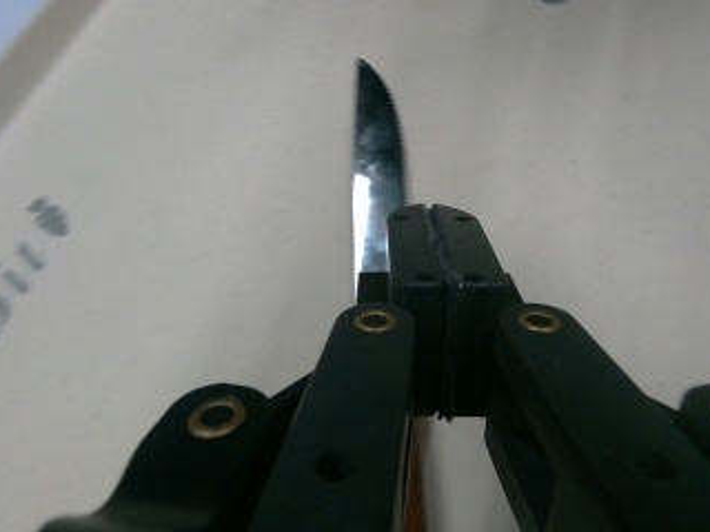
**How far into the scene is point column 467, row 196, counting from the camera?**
13.7 cm

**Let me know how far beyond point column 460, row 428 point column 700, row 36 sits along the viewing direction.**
3.7 cm

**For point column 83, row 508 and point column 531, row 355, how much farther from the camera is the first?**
5.6 cm

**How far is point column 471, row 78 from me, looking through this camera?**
15.5 cm

